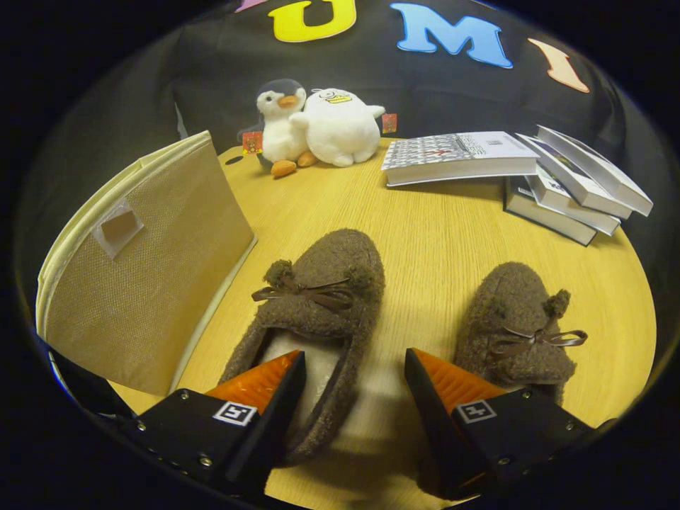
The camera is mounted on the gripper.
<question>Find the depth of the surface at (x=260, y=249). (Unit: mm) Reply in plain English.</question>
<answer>The estimated depth of the surface at (x=260, y=249) from the camera is 306mm.</answer>
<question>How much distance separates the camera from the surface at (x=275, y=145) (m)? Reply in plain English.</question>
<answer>Relative to the camera, the surface at (x=275, y=145) sits at a depth of 0.388m.</answer>
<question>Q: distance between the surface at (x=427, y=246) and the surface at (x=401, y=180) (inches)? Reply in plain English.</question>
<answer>As the crow flies, the surface at (x=427, y=246) to the surface at (x=401, y=180) is 5.7in.</answer>
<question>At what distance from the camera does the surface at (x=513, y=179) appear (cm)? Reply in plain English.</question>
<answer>The range from the camera to the surface at (x=513, y=179) is 27.1cm.</answer>
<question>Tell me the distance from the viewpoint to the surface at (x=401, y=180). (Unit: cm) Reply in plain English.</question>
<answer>The surface at (x=401, y=180) has a depth from the camera of 33.4cm.</answer>
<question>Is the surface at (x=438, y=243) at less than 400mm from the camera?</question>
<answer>yes</answer>
